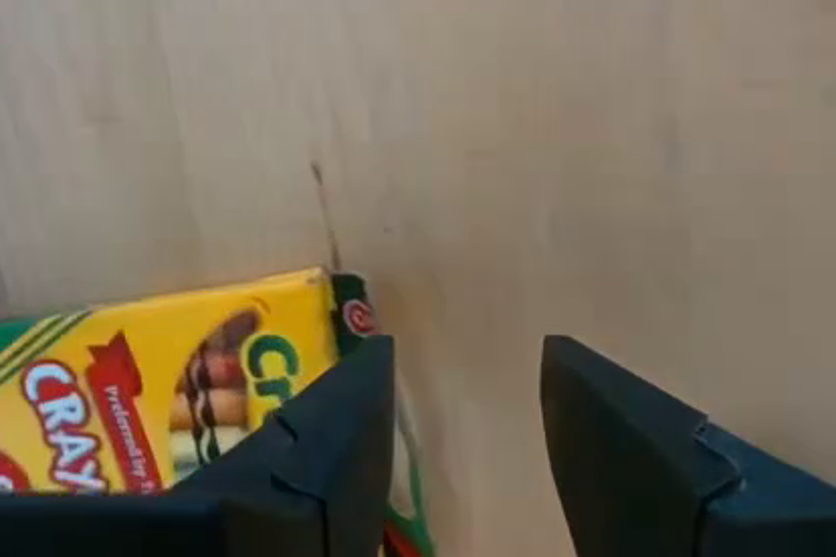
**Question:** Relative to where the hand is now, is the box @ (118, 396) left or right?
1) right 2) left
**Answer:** 2

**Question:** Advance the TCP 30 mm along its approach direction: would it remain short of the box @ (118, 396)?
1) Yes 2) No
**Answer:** 2

